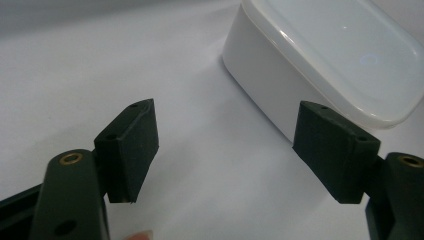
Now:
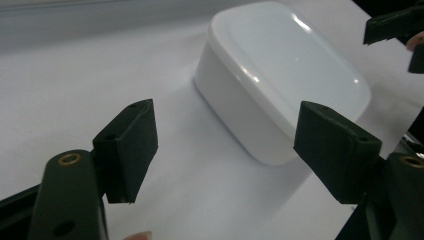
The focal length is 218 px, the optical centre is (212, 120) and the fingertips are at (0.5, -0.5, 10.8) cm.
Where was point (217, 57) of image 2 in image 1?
[252, 24]
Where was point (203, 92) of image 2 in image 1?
[232, 72]
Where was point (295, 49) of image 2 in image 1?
[341, 16]
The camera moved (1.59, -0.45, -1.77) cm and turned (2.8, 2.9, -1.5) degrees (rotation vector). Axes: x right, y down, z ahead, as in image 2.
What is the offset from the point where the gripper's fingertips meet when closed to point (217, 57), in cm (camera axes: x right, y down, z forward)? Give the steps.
Match in image 1: (252, 24)
Lens distortion: small
With the camera's turn undone = (252, 24) rotated by (-2.8, -2.9, 1.5) degrees = (242, 38)
Shift in x = 242 − 217 = 25 px
Pixels from centre = 242 − 212 = 30 px
Depth = (focal length × move right − pixels from centre × move ahead) ÷ shift = (218 × 1.59 − 30 × (-1.77)) ÷ 25 = (346.62 − (-53.1)) ÷ 25 = 399.72 ÷ 25 = 16.0 cm
Right of the camera = (x − centre x) × depth ÷ focal length = (217 − 212) × 16.0 ÷ 218 = 0.4 cm
Down from the camera = (y − centre y) × depth ÷ focal length = (57 − 120) × 16.0 ÷ 218 = -4.6 cm
From the fingertips = (right, down, depth) − fingertips = (0.4, -4.6, 16.0) − (0.5, -0.5, 10.8) = (-0.1, -4.1, 5.2) cm
Between the fingers? no
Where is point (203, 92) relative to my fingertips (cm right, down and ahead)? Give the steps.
Match in image 1: (232, 72)
Lens distortion: small
With the camera's turn undone = (232, 72) rotated by (-2.8, -2.9, 1.5) degrees = (222, 84)
Shift in x = 222 − 203 = 19 px
Pixels from centre = 222 − 212 = 10 px
Depth = (focal length × move right − pixels from centre × move ahead) ÷ shift = (218 × 1.59 − 10 × (-1.77)) ÷ 19 = (346.62 − (-17.7)) ÷ 19 = 364.32 ÷ 19 = 19.2 cm
Right of the camera = (x − centre x) × depth ÷ focal length = (203 − 212) × 19.2 ÷ 218 = -0.8 cm
Down from the camera = (y − centre y) × depth ÷ focal length = (92 − 120) × 19.2 ÷ 218 = -2.5 cm
From the fingertips = (right, down, depth) − fingertips = (-0.8, -2.5, 19.2) − (0.5, -0.5, 10.8) = (-1.3, -2.0, 8.4) cm
Between the fingers? no
